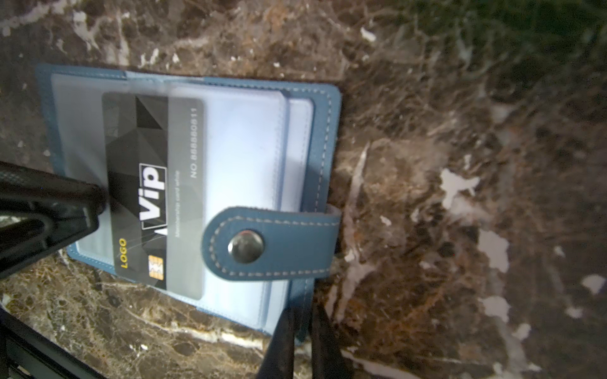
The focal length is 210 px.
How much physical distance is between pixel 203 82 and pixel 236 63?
16 mm

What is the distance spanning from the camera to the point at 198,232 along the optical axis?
0.313ft

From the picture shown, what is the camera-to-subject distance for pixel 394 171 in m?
0.079

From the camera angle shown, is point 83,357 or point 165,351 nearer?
point 165,351

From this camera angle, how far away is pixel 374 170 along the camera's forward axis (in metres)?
0.081

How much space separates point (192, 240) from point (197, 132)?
0.147ft

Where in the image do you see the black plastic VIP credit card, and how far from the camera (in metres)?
(141, 164), 0.097 metres

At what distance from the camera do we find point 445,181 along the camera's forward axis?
7.5 centimetres

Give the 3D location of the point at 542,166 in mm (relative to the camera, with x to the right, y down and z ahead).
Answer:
(76, -9, 67)

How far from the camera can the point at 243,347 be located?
110 millimetres

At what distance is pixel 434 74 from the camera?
0.071m

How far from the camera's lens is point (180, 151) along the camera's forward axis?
3.59 inches

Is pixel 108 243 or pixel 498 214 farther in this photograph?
pixel 108 243

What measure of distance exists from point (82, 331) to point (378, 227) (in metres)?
0.210

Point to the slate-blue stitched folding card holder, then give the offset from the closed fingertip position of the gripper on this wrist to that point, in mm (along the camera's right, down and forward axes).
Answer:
[325,131], offset (10, -73, -17)

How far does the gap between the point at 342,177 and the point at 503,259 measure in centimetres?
6.1

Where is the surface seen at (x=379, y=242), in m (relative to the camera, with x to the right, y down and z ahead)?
(0.031, 0.017, 0.084)

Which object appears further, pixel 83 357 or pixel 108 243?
pixel 83 357

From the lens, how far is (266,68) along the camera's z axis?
0.087m
